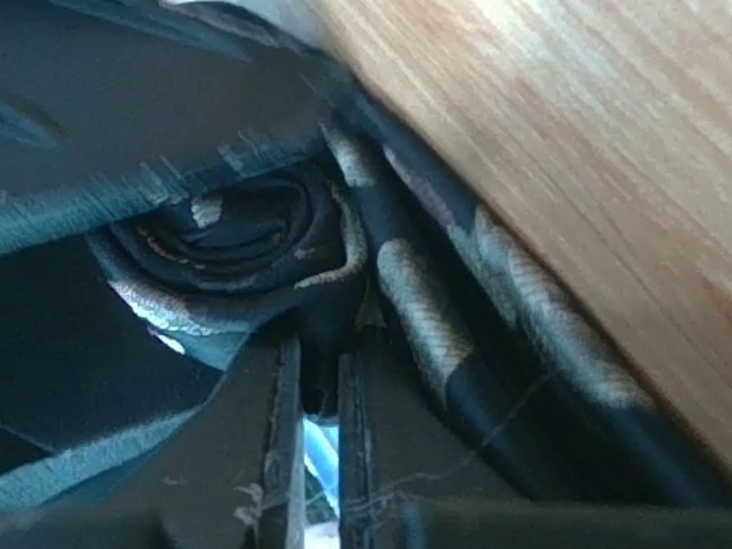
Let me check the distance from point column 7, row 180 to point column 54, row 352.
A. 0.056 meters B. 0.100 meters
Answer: A
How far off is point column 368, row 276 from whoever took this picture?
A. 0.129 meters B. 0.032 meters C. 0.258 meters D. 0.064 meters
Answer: A
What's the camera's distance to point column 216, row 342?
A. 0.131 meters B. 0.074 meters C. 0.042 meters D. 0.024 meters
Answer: A
